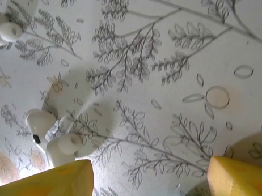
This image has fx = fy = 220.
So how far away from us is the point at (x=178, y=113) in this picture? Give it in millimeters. 95 millimeters
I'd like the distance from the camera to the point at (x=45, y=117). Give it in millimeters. 140 millimeters
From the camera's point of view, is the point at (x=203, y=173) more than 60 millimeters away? yes
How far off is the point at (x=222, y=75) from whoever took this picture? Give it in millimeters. 80 millimeters
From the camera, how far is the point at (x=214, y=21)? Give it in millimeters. 76 millimeters
